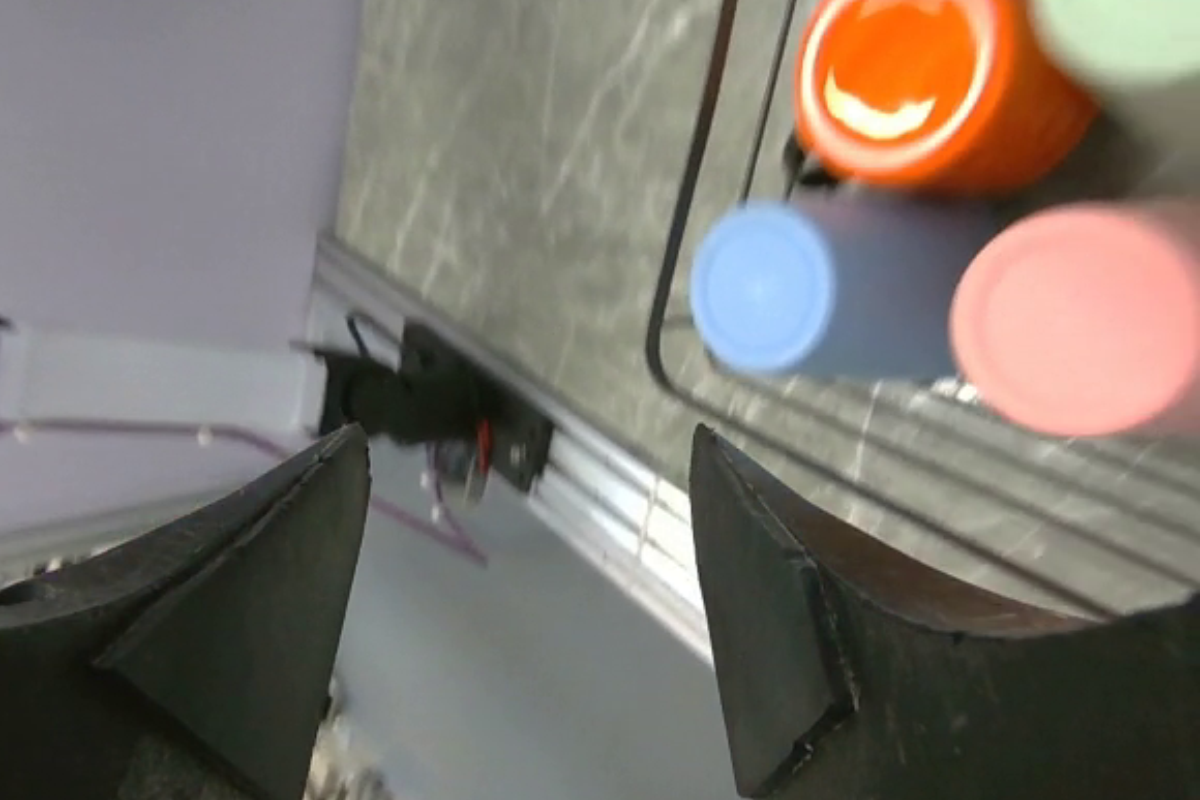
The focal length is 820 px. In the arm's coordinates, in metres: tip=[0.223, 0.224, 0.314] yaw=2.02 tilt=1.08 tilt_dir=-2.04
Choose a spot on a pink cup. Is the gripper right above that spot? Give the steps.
Pink cup: pixel (1078, 306)
Where the gripper would land: (1081, 342)
Error right in the image: about 0.044 m
Error up in the image: about 0.022 m
Image right, in the arm's axes = (cos(yaw), sin(yaw)) = (cos(2.02), sin(2.02)) = (-0.434, 0.901)
Image up, in the arm's axes = (-sin(yaw), cos(yaw)) = (-0.901, -0.434)
Move = error right * image right + error up * image up = 0.044 * (-0.434, 0.901) + 0.022 * (-0.901, -0.434) = (-0.039, 0.030) m
New position = tip + move = (0.223, 0.224) + (-0.039, 0.030) = (0.184, 0.254) m
Length of the move = sqrt((-0.039)^2 + 0.030^2) = 0.049 m
Lined up (within 0.02 m)? 0.049 >= 0.02, so no
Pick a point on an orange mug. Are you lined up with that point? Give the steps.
Orange mug: pixel (932, 91)
Where the gripper would land: (1081, 342)
Error right in the image: about -0.017 m
Error up in the image: about 0.091 m
Image right, in the arm's axes = (cos(yaw), sin(yaw)) = (cos(2.02), sin(2.02)) = (-0.434, 0.901)
Image up, in the arm's axes = (-sin(yaw), cos(yaw)) = (-0.901, -0.434)
Move = error right * image right + error up * image up = -0.017 * (-0.434, 0.901) + 0.091 * (-0.901, -0.434) = (-0.075, -0.055) m
New position = tip + move = (0.223, 0.224) + (-0.075, -0.055) = (0.148, 0.169) m
Length of the move = sqrt((-0.075)^2 + (-0.055)^2) = 0.093 m
Lined up (within 0.02 m)? 0.093 >= 0.02, so no
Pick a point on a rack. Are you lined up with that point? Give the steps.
Rack: pixel (1078, 526)
Where the gripper would land: (1081, 342)
Error right in the image: about 0.002 m
Error up in the image: about -0.081 m
Image right, in the arm's axes = (cos(yaw), sin(yaw)) = (cos(2.02), sin(2.02)) = (-0.434, 0.901)
Image up, in the arm's axes = (-sin(yaw), cos(yaw)) = (-0.901, -0.434)
Move = error right * image right + error up * image up = 0.002 * (-0.434, 0.901) + (-0.081) * (-0.901, -0.434) = (0.072, 0.037) m
New position = tip + move = (0.223, 0.224) + (0.072, 0.037) = (0.295, 0.261) m
Length of the move = sqrt(0.072^2 + 0.037^2) = 0.081 m
Lined up (within 0.02 m)? 0.081 >= 0.02, so no
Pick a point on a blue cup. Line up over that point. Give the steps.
Blue cup: pixel (820, 286)
Where the gripper would land: (1081, 342)
Error right in the image: about -0.032 m
Error up in the image: about 0.026 m
Image right, in the arm's axes = (cos(yaw), sin(yaw)) = (cos(2.02), sin(2.02)) = (-0.434, 0.901)
Image up, in the arm's axes = (-sin(yaw), cos(yaw)) = (-0.901, -0.434)
Move = error right * image right + error up * image up = -0.032 * (-0.434, 0.901) + 0.026 * (-0.901, -0.434) = (-0.010, -0.040) m
New position = tip + move = (0.223, 0.224) + (-0.010, -0.040) = (0.213, 0.184) m
Length of the move = sqrt((-0.010)^2 + (-0.040)^2) = 0.041 m
Lined up already (within 0.02 m)? 0.041 >= 0.02, so no
